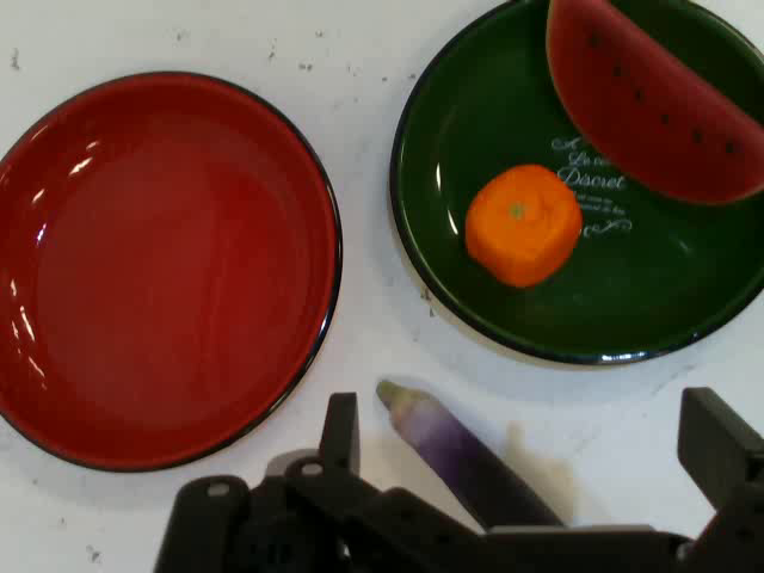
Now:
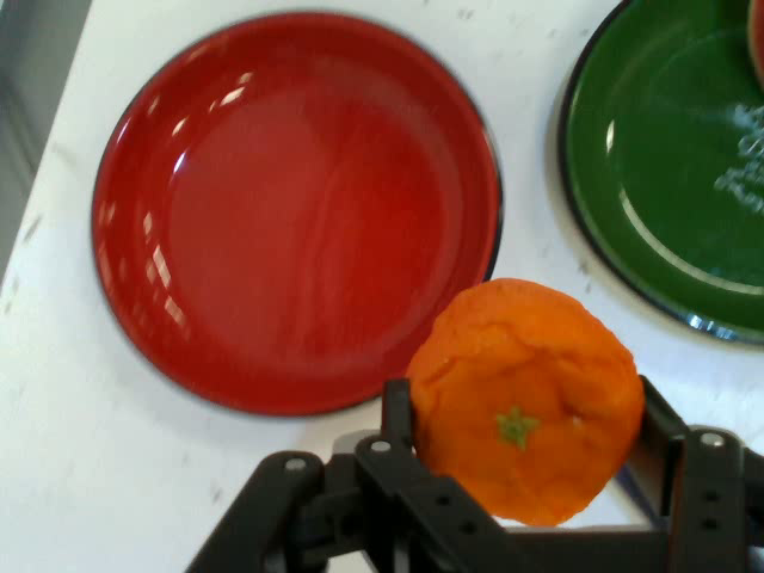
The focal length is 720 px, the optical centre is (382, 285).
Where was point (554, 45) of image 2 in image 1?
[386, 91]
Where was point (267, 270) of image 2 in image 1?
[132, 326]
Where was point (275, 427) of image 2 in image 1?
[147, 481]
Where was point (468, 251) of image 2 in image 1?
[317, 289]
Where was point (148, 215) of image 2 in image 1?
[13, 281]
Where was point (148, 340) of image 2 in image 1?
[14, 407]
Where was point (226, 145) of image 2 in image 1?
[85, 209]
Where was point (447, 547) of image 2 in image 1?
on the gripper
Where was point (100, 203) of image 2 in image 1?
out of view
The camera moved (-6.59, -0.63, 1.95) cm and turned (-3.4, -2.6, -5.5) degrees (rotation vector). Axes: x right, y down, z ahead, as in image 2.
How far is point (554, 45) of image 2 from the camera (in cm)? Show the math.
Match in image 1: (386, 91)
Lens distortion: small
With the camera's turn undone = (386, 91) rotated by (3.4, 2.6, 5.5) degrees = (440, 47)
Parallax in x = 440 − 554 = -114 px
Pixels from centre = 440 − 382 = 58 px
Depth = (focal length × move right − pixels from centre × move ahead) / parallax = (720 × (-6.59) − 58 × 1.95) / (-114) = (-4744.8 − 113.1) / (-114) = -4857.9 / (-114) = 42.6 cm
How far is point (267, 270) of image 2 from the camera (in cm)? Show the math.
Match in image 1: (132, 326)
Lens distortion: small
With the camera's turn undone = (132, 326) rotated by (3.4, 2.6, 5.5) degrees = (167, 261)
Parallax in x = 167 − 267 = -100 px
Pixels from centre = 167 − 382 = -215 px
Depth = (focal length × move right − pixels from centre × move ahead) / parallax = (720 × (-6.59) − (-215) × 1.95) / (-100) = (-4744.8 − (-419.25)) / (-100) = -4325.55 / (-100) = 43.3 cm
